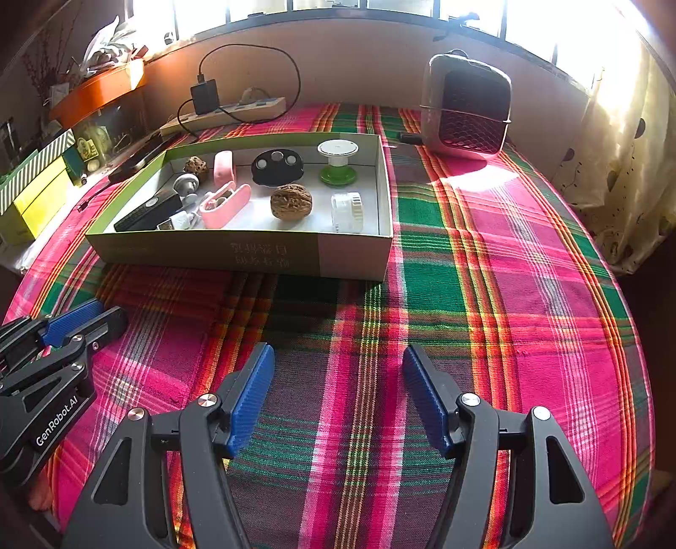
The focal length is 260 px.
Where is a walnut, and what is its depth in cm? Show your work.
Location: (290, 202)
Endpoints: (270, 202), (312, 202)
Span in pixels = 312 - 270 = 42 px
Actual span ≈ 2.9 cm
Depth = focal length · actual span / span in pixels = 260 · 2.9 / 42 = 18.0 cm
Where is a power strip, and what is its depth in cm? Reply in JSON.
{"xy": [264, 109], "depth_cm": 35.3}
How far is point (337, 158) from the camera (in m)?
0.196
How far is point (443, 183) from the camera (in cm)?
22.7
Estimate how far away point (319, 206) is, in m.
0.196
